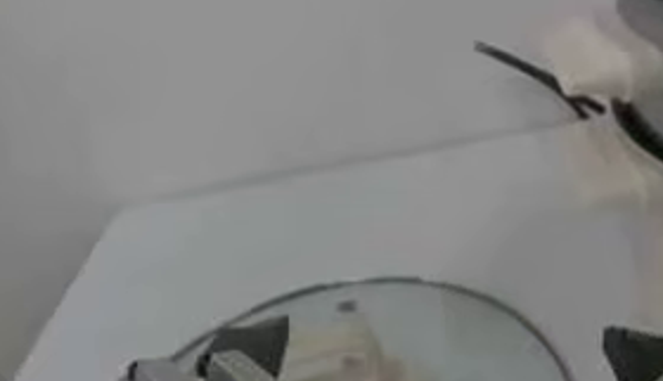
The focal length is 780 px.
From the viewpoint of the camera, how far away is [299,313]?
1.762ft

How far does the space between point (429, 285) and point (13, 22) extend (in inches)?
16.48

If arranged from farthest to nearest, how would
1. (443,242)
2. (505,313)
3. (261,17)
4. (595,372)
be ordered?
1. (261,17)
2. (443,242)
3. (505,313)
4. (595,372)

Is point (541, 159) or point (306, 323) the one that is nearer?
point (306, 323)

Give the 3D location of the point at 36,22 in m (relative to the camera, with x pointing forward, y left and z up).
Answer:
(0.675, 0.246, 0.142)

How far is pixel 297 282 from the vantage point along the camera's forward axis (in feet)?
1.897

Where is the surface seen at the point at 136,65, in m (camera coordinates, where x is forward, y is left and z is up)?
(0.688, 0.167, 0.109)

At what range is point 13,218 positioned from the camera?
0.766 metres

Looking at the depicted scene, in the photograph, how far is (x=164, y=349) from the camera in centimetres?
55.0

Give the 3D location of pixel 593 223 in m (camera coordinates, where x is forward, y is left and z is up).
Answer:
(0.548, -0.189, -0.024)

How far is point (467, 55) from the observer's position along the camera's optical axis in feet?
2.177

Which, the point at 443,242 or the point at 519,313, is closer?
the point at 519,313

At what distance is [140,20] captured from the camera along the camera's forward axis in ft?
2.196

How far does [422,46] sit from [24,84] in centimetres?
34.8

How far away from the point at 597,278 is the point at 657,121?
0.623 ft

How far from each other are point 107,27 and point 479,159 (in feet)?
1.101

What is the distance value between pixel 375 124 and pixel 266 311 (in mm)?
223

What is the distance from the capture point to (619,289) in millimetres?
481

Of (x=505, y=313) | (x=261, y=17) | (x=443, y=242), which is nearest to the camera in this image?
(x=505, y=313)

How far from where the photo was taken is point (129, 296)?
620 millimetres

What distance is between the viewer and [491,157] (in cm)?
66.3

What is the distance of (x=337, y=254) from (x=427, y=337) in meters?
0.129

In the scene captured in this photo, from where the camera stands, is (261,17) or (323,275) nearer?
(323,275)
